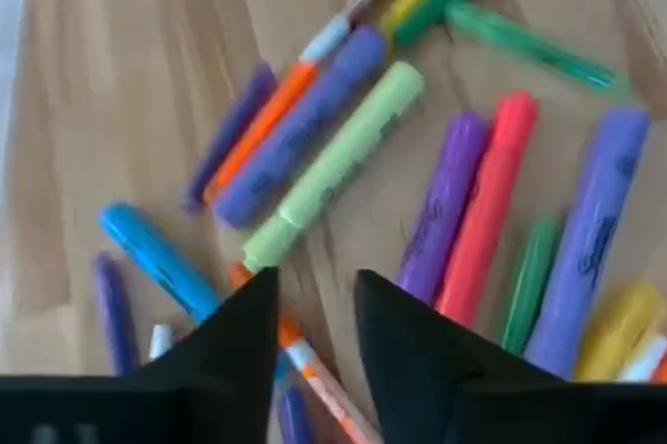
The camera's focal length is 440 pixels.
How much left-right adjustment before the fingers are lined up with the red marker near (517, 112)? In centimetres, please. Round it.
9 cm right
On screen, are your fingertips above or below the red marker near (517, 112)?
below
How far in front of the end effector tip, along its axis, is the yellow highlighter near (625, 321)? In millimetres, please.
55 mm
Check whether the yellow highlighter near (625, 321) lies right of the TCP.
yes
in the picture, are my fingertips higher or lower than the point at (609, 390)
higher
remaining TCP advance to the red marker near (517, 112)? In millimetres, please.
102 mm
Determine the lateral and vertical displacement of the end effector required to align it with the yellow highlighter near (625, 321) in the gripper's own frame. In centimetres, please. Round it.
13 cm right, then 5 cm down
